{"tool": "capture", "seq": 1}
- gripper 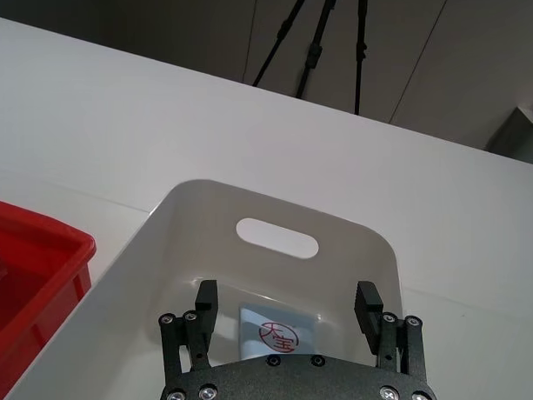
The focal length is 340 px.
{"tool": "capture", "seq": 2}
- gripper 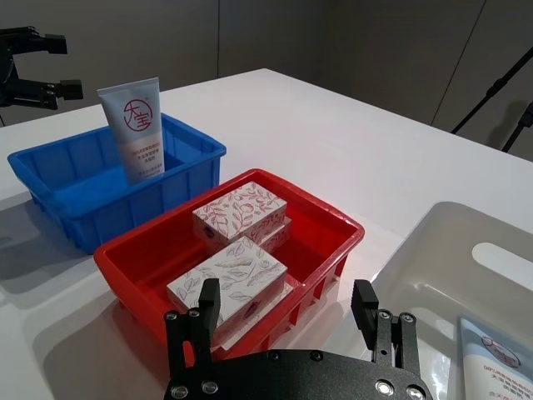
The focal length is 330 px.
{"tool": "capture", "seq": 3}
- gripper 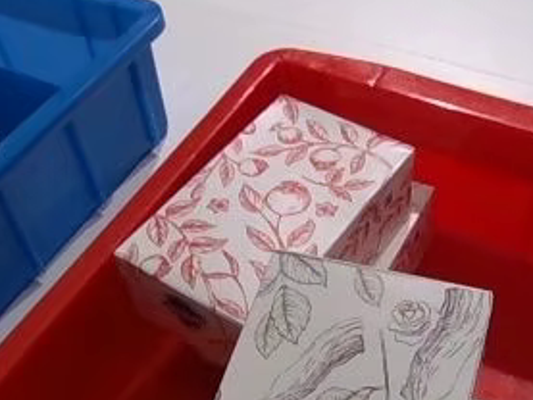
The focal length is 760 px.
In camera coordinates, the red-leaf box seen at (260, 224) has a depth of 27.4 cm.
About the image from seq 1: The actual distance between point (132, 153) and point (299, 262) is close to 32.1 cm.
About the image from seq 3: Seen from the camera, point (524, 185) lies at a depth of 31.5 cm.
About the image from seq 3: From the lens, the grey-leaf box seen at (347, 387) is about 17.2 cm away.
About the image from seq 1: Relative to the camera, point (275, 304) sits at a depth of 34.6 cm.
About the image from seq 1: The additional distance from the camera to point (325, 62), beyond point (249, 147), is 88.3 cm.
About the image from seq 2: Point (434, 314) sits 40.1 cm from the camera.
